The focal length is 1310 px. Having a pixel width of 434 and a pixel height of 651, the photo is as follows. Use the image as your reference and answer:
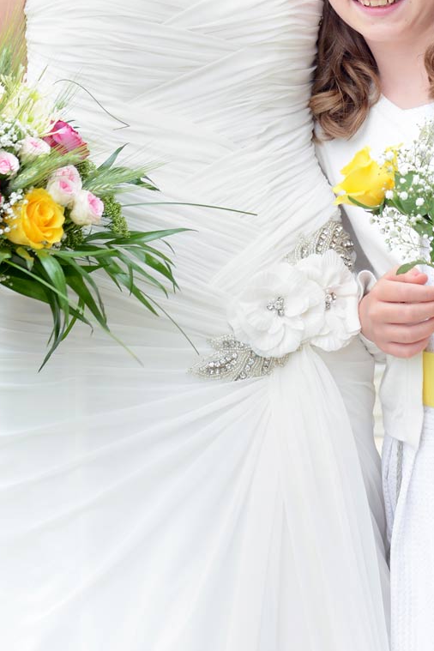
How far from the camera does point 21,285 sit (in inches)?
80.4

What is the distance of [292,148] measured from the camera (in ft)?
8.02

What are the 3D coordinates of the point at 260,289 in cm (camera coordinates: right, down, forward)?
(8, -7, 237)

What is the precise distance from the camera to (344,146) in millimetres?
2426

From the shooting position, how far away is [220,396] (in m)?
2.36

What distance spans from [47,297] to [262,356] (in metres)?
0.49

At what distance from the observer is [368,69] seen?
2410 mm

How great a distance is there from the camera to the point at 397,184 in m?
1.89

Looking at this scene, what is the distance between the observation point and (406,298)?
2169mm

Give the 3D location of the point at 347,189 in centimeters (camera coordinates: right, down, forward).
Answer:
(19, -20, 192)

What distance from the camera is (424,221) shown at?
74.0 inches

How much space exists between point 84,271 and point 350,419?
2.05 feet

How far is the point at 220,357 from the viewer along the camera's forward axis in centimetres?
238

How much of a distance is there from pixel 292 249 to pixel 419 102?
1.16ft

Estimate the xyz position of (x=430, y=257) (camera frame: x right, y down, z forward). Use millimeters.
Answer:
(314, -99, 1908)
